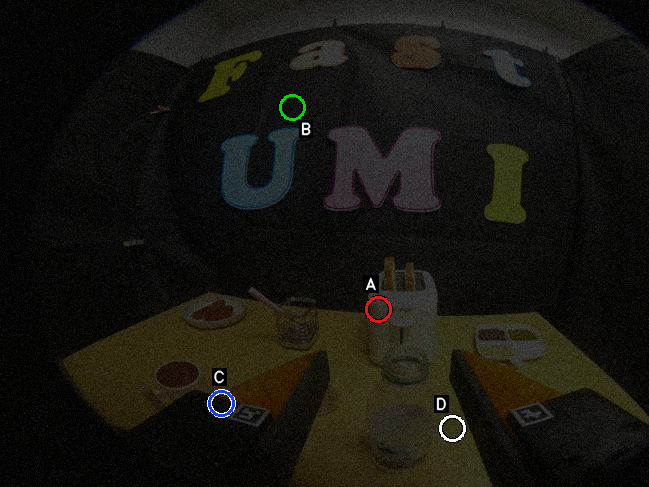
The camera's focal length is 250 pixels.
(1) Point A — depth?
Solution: 0.405 m
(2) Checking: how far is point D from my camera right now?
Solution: 0.219 m
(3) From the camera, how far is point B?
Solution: 0.766 m
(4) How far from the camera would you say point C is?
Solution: 0.075 m
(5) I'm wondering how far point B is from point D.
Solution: 1.048 m
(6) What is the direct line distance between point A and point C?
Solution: 0.362 m
